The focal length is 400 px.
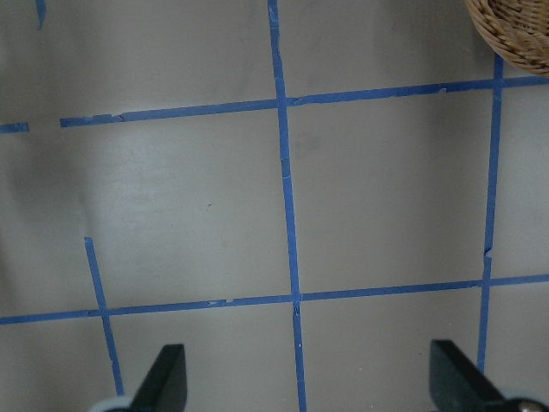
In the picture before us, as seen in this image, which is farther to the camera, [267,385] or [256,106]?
[267,385]

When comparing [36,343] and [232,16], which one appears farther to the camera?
[36,343]

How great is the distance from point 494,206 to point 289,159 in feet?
0.815

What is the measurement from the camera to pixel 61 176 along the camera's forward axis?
0.468 m

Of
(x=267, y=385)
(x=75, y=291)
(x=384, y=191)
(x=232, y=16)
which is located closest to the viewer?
(x=232, y=16)

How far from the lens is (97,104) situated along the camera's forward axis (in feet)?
1.461

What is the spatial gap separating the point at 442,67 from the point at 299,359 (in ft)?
1.290

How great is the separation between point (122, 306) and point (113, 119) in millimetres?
234

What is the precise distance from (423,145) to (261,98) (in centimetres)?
18.8

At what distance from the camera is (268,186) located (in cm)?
46.8

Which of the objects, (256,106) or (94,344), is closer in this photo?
(256,106)

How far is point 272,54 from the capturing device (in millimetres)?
429

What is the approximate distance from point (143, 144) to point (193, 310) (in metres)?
0.215

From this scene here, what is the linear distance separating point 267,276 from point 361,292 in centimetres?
12.0

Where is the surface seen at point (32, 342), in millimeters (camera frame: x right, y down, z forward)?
(-318, 180, 528)

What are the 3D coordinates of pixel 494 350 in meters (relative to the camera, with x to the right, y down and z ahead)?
(0.288, 0.190, 0.526)

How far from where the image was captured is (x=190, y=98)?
1.451 feet

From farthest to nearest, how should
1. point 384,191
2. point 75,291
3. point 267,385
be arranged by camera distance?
point 267,385
point 75,291
point 384,191

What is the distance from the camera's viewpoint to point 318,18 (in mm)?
420

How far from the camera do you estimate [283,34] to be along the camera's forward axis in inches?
16.69

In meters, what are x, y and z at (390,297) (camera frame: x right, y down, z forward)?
(0.146, 0.115, 0.505)

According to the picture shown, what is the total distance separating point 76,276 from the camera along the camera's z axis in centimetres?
50.1

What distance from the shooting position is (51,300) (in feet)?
1.676
